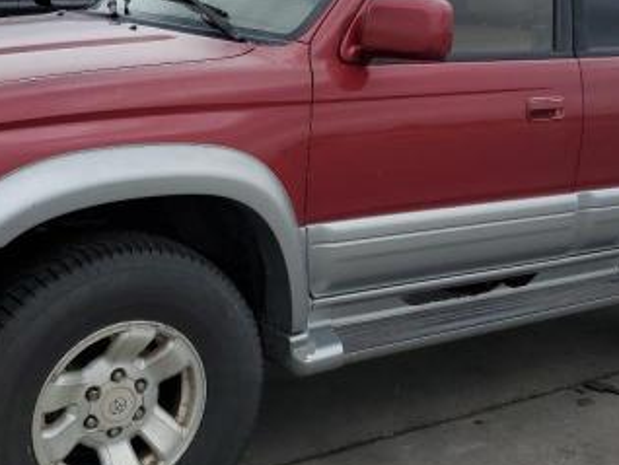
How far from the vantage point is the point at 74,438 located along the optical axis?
2744 millimetres

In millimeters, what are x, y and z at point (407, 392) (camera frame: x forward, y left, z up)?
(4071, -384, -620)

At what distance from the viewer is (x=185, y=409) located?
2896 millimetres

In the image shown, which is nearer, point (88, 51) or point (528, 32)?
point (88, 51)

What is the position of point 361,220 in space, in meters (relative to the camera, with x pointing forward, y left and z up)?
(3.11, -0.16, 0.04)

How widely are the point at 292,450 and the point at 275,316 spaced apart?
2.22 ft

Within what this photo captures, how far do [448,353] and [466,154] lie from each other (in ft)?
4.75

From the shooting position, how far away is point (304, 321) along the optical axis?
3084 millimetres

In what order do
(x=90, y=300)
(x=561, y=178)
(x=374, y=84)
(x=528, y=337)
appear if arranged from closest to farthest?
(x=90, y=300), (x=374, y=84), (x=561, y=178), (x=528, y=337)

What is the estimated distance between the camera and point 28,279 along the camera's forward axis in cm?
258

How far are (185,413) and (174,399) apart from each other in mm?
58

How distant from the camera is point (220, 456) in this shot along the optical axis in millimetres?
2955

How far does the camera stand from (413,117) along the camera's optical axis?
10.3 ft

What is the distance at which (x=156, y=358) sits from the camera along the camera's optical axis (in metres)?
2.80

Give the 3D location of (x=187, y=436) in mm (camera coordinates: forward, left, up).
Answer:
(2896, 338, -565)

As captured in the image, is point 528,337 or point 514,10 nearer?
point 514,10

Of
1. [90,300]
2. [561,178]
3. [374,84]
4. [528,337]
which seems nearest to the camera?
[90,300]

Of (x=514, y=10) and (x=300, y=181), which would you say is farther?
(x=514, y=10)

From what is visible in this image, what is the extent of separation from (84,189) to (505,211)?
153 centimetres

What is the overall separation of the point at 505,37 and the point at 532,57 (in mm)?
121

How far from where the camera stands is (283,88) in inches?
114

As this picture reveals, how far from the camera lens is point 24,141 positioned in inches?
97.2

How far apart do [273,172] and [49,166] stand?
657mm
